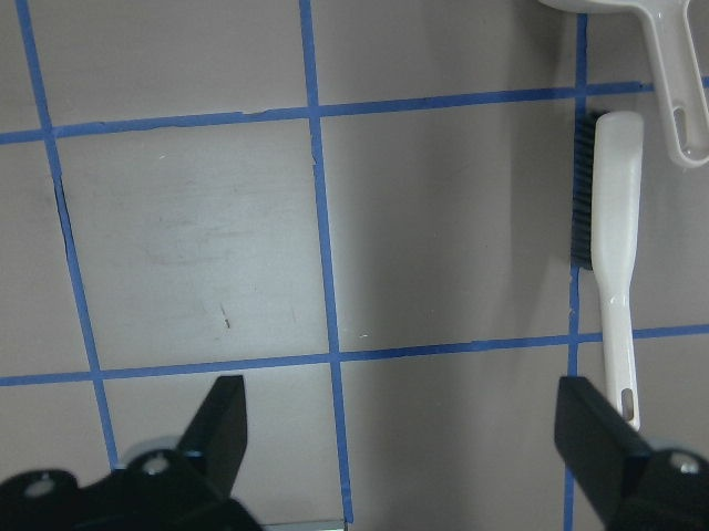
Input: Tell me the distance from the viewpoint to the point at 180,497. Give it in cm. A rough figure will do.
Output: 9 centimetres
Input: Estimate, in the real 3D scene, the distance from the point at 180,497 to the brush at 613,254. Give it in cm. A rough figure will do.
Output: 43 centimetres
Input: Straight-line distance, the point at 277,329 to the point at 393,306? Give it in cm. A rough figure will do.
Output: 12 centimetres
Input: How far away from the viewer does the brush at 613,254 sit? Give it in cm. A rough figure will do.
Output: 44 centimetres
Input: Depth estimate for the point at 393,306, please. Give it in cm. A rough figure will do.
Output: 51 centimetres
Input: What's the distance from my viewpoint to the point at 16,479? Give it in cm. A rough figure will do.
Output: 9 centimetres
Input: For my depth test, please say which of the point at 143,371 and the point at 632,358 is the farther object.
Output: The point at 143,371
